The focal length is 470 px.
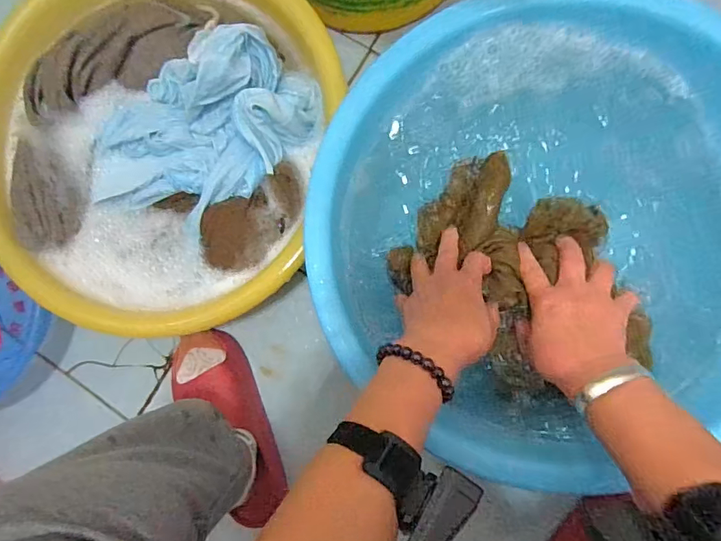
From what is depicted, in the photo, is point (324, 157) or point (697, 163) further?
point (697, 163)

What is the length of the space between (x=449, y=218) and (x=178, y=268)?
0.981ft

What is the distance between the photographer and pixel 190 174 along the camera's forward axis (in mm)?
494

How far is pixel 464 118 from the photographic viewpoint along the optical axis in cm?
49.8

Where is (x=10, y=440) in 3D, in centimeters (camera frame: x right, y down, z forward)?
(-47.4, 22.9, 58.3)

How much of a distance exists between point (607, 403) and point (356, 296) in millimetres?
228

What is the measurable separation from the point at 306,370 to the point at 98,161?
1.163 ft

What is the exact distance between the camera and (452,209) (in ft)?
1.685

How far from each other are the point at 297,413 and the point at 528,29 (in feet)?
1.622

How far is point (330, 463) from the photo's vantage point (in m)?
0.320

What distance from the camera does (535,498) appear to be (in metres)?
0.616

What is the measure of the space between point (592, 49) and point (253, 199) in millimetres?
362

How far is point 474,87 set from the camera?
1.600 feet

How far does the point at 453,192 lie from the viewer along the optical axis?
0.513m

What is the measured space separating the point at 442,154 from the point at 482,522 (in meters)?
0.459

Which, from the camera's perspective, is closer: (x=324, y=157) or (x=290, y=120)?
(x=324, y=157)

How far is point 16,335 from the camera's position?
61.5 cm

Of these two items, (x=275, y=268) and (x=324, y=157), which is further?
(x=275, y=268)

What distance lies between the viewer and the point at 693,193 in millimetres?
498

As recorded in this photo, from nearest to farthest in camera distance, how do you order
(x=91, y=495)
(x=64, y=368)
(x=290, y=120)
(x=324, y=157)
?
1. (x=91, y=495)
2. (x=324, y=157)
3. (x=290, y=120)
4. (x=64, y=368)

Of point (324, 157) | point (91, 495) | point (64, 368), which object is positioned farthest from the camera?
point (64, 368)

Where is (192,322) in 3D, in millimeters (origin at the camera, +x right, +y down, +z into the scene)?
(-187, 57, 503)

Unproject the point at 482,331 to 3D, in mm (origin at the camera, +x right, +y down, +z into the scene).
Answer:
(100, 53, 414)
